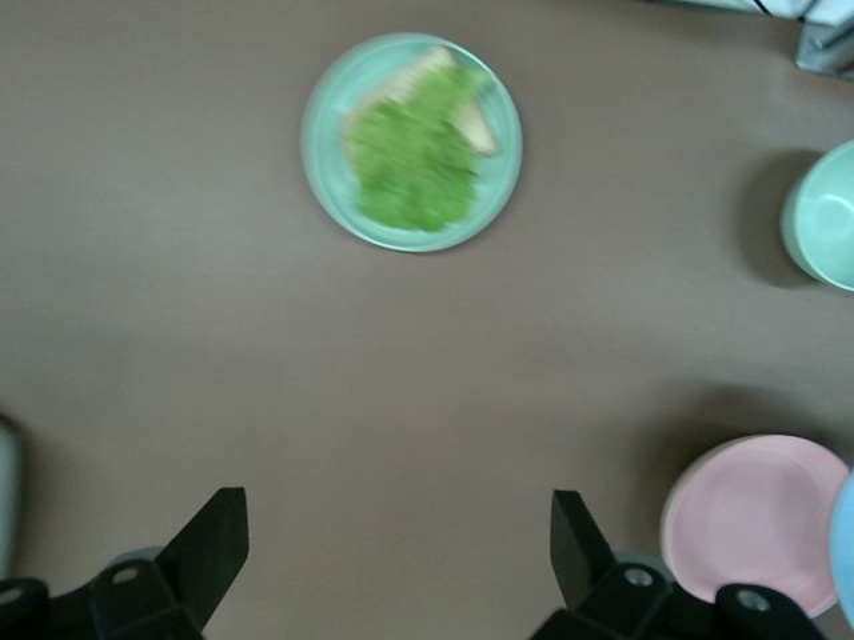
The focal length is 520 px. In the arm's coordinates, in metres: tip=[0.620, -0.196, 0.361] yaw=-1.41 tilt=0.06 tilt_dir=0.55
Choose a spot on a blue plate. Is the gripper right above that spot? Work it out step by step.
Blue plate: at (363, 67)
Where the gripper would land: (429, 374)
Error right in the image ≈ -0.056 m
Error up in the image ≈ 0.296 m
Image right, in the arm's axes = (cos(yaw), sin(yaw)) = (cos(-1.41), sin(-1.41)) = (0.160, -0.987)
Image up, in the arm's axes = (-sin(yaw), cos(yaw)) = (0.987, 0.160)
Move = error right × image right + error up × image up = -0.056 × (0.160, -0.987) + 0.296 × (0.987, 0.160) = (0.283, 0.103) m
Goal = tip + move = (0.620, -0.196) + (0.283, 0.103) = (0.903, -0.093) m
Length of the move = √(0.283² + 0.103²) = 0.301 m
Lined up (within 0.02 m)? 0.301 ≥ 0.02, so no
